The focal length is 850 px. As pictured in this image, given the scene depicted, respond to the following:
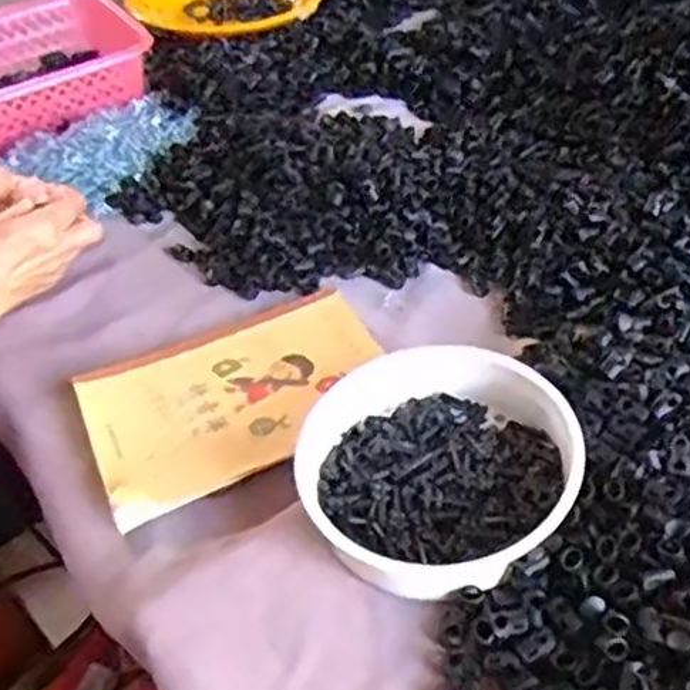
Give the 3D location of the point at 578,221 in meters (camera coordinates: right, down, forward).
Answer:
(0.184, -0.097, 0.651)

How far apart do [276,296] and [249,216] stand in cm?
7.8

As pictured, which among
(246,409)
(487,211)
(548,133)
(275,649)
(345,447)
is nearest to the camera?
(275,649)

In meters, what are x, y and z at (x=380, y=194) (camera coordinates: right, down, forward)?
(0.031, -0.127, 0.714)

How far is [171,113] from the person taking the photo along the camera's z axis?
34.62 inches

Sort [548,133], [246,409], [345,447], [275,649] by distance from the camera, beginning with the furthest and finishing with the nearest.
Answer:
[548,133]
[246,409]
[345,447]
[275,649]

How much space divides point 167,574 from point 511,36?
0.64 m

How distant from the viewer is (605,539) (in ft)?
1.46

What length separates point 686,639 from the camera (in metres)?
0.40

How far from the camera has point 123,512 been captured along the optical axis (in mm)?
548

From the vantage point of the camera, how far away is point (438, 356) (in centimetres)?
55.6

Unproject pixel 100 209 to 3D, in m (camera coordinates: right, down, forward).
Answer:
(-0.220, -0.123, 0.797)

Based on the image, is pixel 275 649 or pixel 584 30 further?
pixel 584 30

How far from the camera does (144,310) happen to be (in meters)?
0.71

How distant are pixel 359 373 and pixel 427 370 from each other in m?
0.05

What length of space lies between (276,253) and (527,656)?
0.40 m

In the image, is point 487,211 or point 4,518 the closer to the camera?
point 487,211

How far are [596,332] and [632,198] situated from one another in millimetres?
153

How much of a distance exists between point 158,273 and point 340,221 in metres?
0.16

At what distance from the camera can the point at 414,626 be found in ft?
1.50

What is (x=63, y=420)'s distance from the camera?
0.64 meters

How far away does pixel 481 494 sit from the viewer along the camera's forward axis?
49.7 cm
